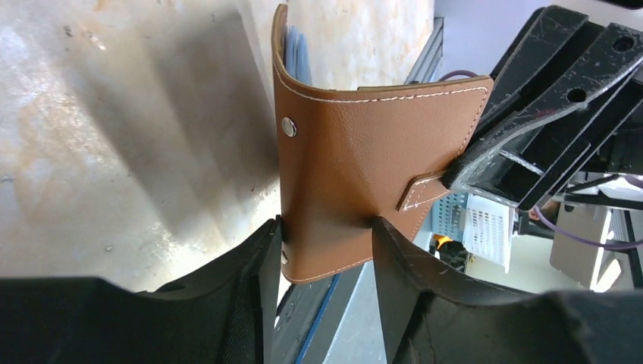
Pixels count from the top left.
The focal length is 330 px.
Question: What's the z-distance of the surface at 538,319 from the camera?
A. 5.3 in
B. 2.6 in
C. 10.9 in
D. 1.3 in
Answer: D

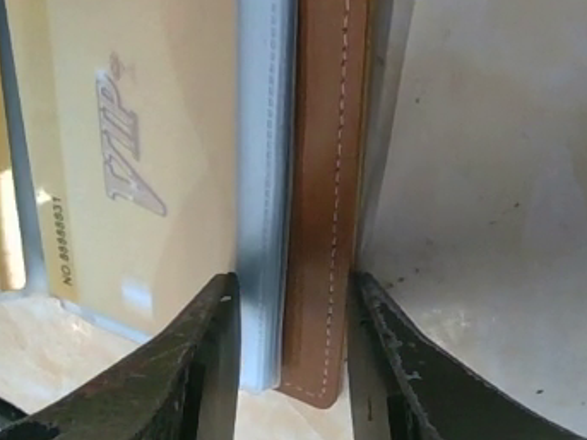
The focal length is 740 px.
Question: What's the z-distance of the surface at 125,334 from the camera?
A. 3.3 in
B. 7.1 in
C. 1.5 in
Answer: B

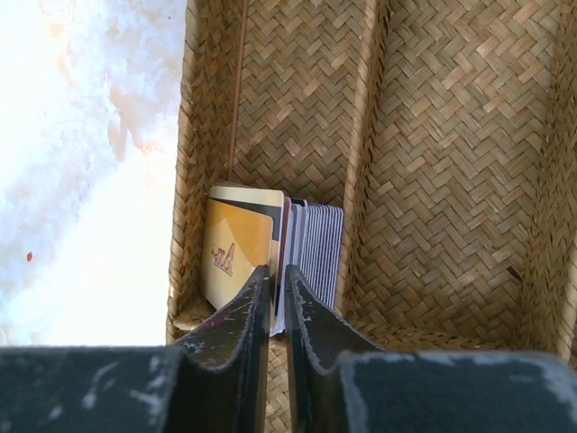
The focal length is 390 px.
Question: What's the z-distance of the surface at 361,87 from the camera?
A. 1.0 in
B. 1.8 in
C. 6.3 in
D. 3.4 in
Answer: C

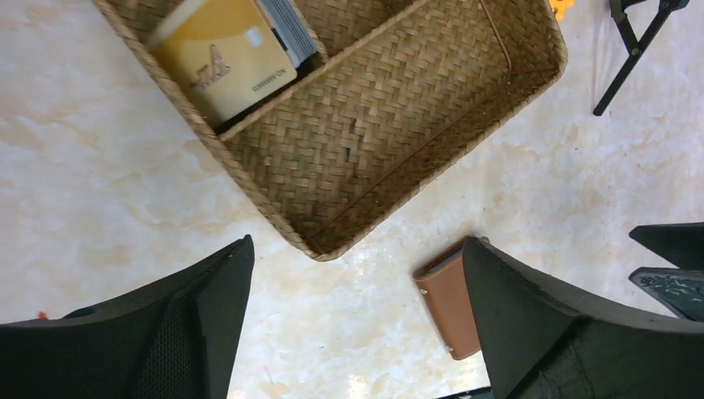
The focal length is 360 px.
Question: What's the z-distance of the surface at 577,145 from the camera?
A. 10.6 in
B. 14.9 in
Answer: B

